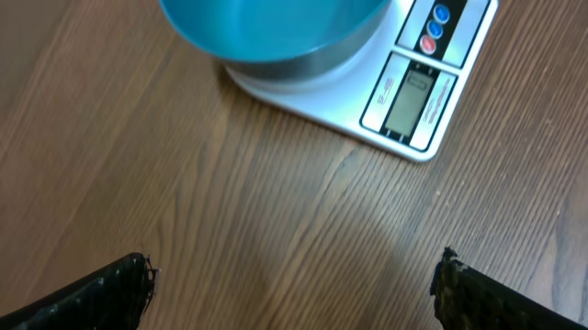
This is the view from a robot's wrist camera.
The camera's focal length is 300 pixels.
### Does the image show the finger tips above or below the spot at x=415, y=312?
Above.

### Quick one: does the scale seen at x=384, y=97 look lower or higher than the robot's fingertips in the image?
Higher.

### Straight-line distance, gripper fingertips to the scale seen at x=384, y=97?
176 mm.

